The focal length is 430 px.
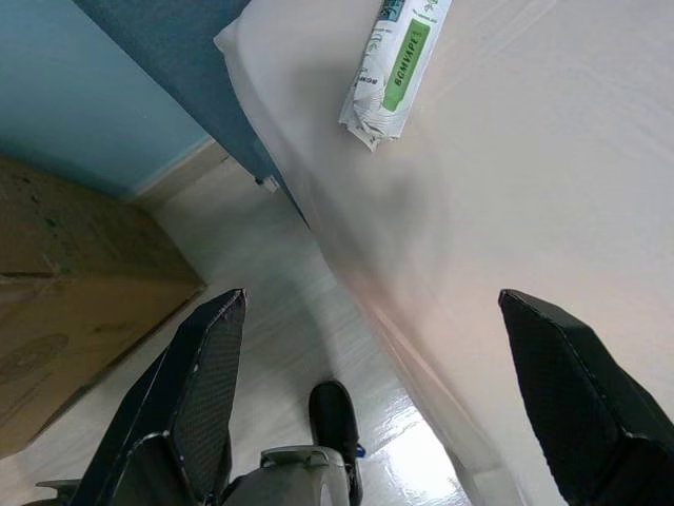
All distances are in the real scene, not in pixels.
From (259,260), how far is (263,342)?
0.456 feet

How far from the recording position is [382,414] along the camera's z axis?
0.673 meters

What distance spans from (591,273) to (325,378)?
1.696 ft

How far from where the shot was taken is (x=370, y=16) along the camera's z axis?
1.071 ft

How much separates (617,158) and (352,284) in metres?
0.193

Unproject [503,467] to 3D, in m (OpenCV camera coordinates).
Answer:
(0.095, 0.126, 0.240)

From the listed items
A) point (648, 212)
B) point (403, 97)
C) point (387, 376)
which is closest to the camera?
point (648, 212)

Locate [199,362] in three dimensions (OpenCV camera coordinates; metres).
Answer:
(-0.024, 0.021, 0.076)

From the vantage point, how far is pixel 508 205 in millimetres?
270

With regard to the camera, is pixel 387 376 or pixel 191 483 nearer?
pixel 191 483

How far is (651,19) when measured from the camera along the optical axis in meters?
0.291

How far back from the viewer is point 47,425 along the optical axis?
29.03 inches

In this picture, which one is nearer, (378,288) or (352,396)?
(378,288)

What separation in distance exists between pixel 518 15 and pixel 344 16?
128 mm

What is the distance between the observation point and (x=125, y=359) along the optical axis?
76.2 cm

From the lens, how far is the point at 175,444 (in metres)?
0.066

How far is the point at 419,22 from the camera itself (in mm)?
309

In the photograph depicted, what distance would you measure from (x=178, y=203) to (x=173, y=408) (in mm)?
794

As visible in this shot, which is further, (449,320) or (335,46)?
(335,46)

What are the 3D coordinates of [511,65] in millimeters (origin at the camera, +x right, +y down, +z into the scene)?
(122, -126, 297)

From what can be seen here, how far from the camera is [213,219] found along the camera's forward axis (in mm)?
788

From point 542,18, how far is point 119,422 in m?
0.355

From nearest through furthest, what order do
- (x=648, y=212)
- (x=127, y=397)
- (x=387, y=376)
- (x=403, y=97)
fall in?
(x=127, y=397), (x=648, y=212), (x=403, y=97), (x=387, y=376)
